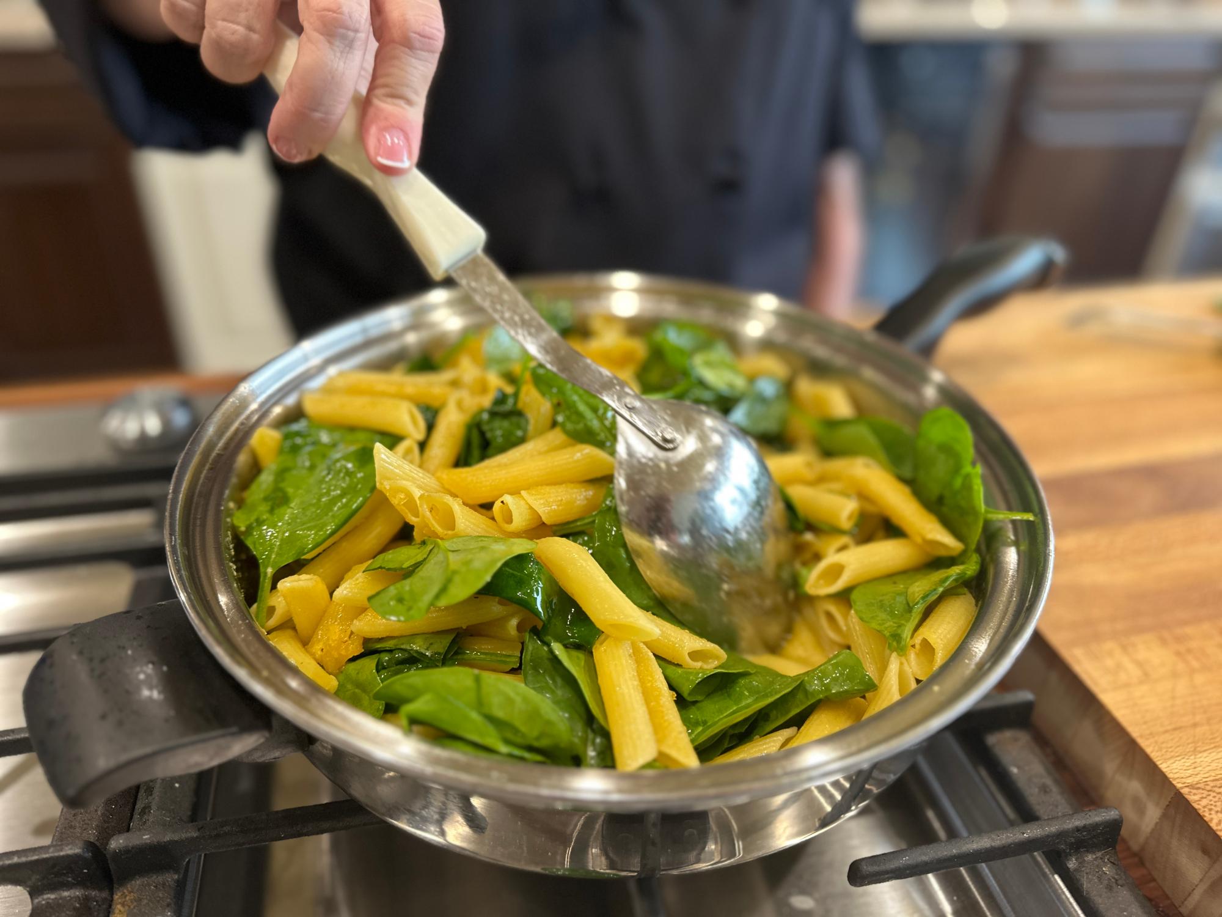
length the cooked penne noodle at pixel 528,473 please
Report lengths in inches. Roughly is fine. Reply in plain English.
Probably 2 inches.

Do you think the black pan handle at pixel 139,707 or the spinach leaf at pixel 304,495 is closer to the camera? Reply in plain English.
The closer one is the black pan handle.

